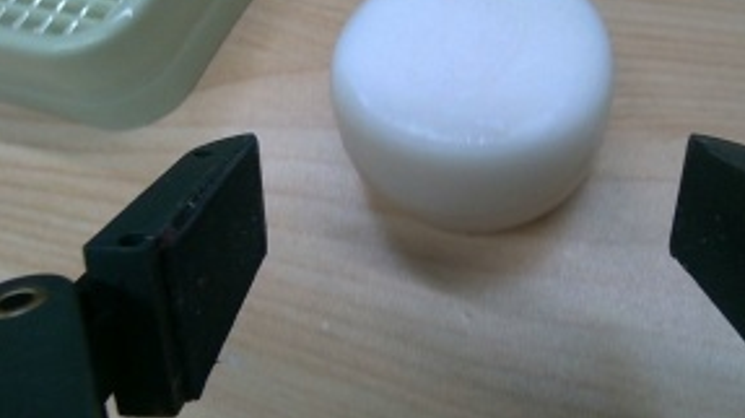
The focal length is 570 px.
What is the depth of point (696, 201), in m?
0.088
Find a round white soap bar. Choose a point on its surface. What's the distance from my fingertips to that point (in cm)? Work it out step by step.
Where the fingertips would meet: at (466, 191), depth ≈ 11.2 cm
Round white soap bar: at (471, 66), depth ≈ 12.1 cm
Forward = object depth − fingertip depth = 12.1 − 11.2 = 0.9 cm
Right of the fingertips ≈ 0.2 cm
Down from the fingertips ≈ -2.6 cm
Total distance = √(forward² + right² + down²) = √(0.9² + 0.2² + (-2.6)²) = 2.8 cm
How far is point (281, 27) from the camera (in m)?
0.184
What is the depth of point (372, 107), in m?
0.118
